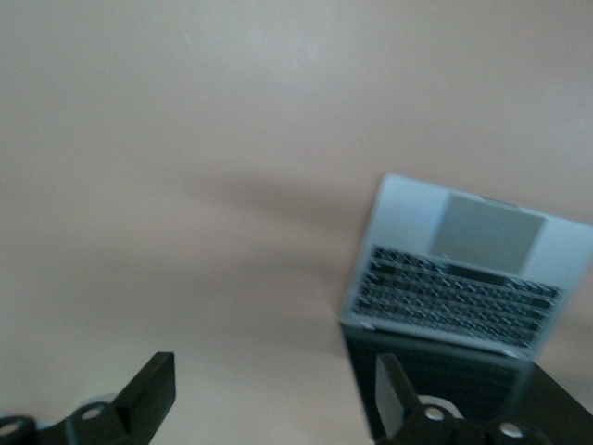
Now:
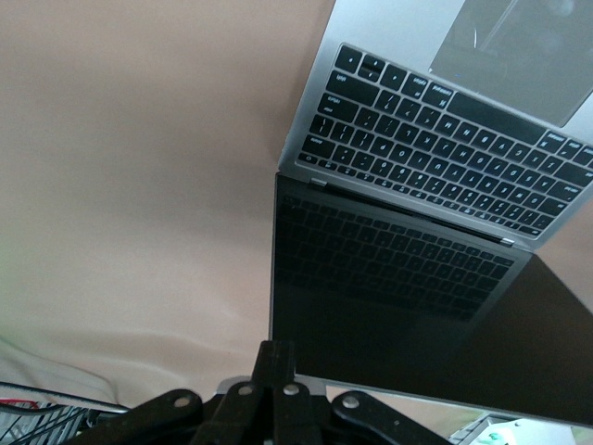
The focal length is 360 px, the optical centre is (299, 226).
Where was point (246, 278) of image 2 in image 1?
[318, 404]
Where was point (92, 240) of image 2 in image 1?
[206, 384]
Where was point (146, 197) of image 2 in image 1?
[250, 348]
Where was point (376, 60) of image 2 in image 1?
[395, 252]
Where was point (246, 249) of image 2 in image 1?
[317, 380]
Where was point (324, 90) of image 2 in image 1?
[365, 270]
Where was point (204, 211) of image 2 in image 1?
[288, 354]
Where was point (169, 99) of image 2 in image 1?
[271, 285]
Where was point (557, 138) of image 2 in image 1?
[517, 281]
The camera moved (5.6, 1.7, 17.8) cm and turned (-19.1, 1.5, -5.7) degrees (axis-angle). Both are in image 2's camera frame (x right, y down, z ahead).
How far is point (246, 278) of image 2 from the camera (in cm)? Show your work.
Same point in image 1: (318, 404)
Lens distortion: small
With the camera's turn undone = (318, 404) rotated by (19.1, -1.5, 5.7) degrees = (297, 272)
Disparity in x = 297 - 246 = 51 px
Pixels from centre = 297 - 299 = -2 px
Depth = (focal length * move right - pixels from centre * move ahead) / disparity = (360 * 5.6 - (-2) * 17.8) / 51 = (2016 - (-35.6)) / 51 = 2051.6 / 51 = 40.2 cm
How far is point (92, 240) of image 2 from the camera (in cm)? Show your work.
Same point in image 1: (206, 384)
Lens distortion: small
With the camera's turn undone = (206, 384) rotated by (19.1, -1.5, 5.7) degrees = (195, 246)
Disparity in x = 195 - 92 = 103 px
Pixels from centre = 195 - 299 = -104 px
Depth = (focal length * move right - pixels from centre * move ahead) / disparity = (360 * 5.6 - (-104) * 17.8) / 103 = (2016 - (-1851.2)) / 103 = 3867.2 / 103 = 37.5 cm
